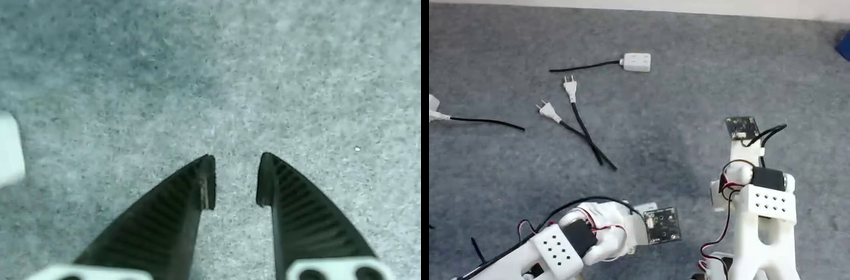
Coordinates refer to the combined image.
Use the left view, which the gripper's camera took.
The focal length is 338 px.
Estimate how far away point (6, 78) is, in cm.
15.0
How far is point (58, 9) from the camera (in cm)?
14.2
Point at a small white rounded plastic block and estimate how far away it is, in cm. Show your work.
Pixel: (5, 147)
Edges: (9, 113), (9, 184)
Apparent span = 184 - 113 = 71 px
True span ≈ 3.3 cm
Distance from the camera = focal length * true span / apparent span = 338 * 3.3 / 71 = 15.7 cm
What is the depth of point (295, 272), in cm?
7.5
